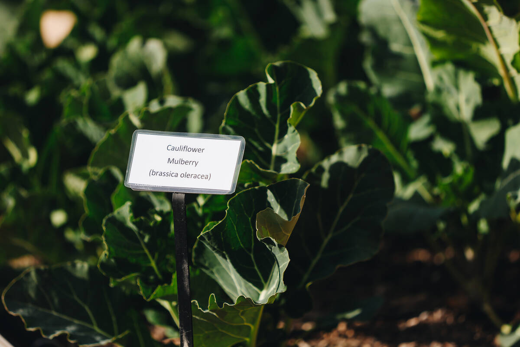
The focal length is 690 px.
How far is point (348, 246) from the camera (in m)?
0.678
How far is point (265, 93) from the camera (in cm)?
66.5
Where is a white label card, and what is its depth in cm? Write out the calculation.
Position in the image: (184, 162)
Edges: (129, 161), (240, 162)
Size in pixels = sqrt((240 - 129)^2 + (162 - 161)^2) = 111 px
True size ≈ 9.7 cm
Depth = focal length * true size / size in pixels = 690 * 9.7 / 111 = 60.3 cm
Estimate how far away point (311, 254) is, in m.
0.687
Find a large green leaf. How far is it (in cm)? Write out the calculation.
Position in the image: (341, 214)
Edges: (300, 287), (375, 149)
Size in pixels = sqrt((375 - 300)^2 + (287 - 149)^2) = 157 px
True size ≈ 15.5 cm
Depth = focal length * true size / size in pixels = 690 * 15.5 / 157 = 68.1 cm
